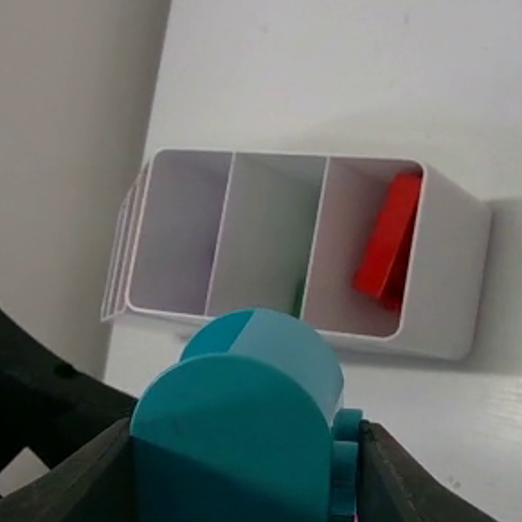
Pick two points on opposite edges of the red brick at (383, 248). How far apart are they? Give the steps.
True size: about 6.6 cm
Opposite edges: (375, 298), (397, 173)
Size in pixels = sqrt((397 - 375)^2 + (298 - 173)^2) = 127 px
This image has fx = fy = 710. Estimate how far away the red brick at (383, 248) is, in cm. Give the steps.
Depth = focal length * true size / size in pixels = 710 * 6.6 / 127 = 36.9 cm
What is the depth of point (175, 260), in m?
0.419
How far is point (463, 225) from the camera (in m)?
0.374
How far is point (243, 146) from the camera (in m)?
0.574
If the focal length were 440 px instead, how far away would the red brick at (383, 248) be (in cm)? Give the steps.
Depth = focal length * true size / size in pixels = 440 * 6.6 / 127 = 22.9 cm
